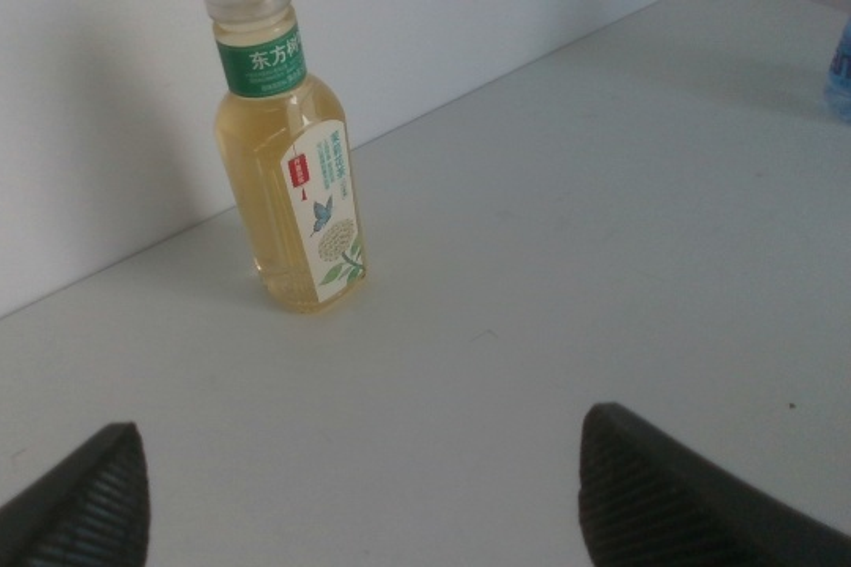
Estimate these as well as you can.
To push the pale-yellow tea bottle near x=281, y=128 off the nearer of the photo's left and right edges, which side of it do I poke, right or left?
=> right
Would the pale-yellow tea bottle near x=281, y=128 have to move rightward in the picture to reach its centre?
=> yes
